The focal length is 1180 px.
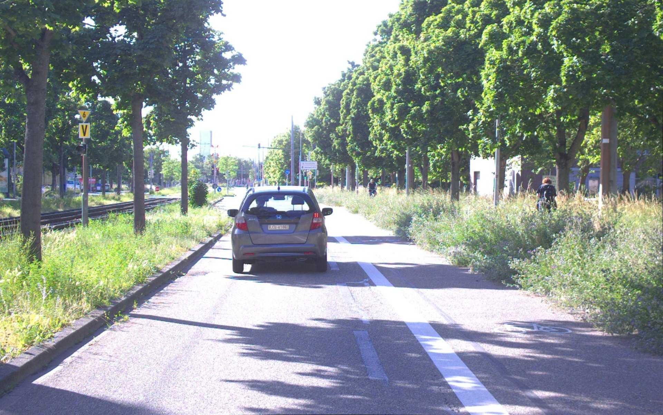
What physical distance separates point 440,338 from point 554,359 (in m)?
1.69

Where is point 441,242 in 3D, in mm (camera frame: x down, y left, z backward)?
(866, -2465, -26111)

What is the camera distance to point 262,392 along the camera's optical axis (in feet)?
29.3

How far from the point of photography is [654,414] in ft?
26.4

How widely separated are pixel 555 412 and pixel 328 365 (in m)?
2.66

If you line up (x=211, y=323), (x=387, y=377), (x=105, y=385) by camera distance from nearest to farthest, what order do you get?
(x=105, y=385), (x=387, y=377), (x=211, y=323)

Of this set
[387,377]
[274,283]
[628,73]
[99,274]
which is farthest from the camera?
[628,73]

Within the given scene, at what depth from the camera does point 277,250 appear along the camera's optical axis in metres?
19.6

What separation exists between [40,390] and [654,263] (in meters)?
6.96

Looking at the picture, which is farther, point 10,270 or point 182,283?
point 182,283

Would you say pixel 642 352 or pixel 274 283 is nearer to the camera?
pixel 642 352

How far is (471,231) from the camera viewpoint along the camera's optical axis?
23.7 meters

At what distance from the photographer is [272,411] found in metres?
8.13

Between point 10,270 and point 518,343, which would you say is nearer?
point 518,343

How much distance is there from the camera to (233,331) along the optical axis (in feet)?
41.3

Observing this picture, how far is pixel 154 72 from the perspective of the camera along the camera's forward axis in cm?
2539

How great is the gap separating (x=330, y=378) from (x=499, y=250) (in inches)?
448

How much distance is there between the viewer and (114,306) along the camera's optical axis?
539 inches

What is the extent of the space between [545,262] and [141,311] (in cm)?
546

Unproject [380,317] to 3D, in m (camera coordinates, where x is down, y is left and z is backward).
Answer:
(1.33, -0.59, -13.91)

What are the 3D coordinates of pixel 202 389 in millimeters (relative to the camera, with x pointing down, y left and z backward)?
(1402, 965, -8973)

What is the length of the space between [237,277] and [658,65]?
11820 mm

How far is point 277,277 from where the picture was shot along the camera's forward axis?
64.8 feet
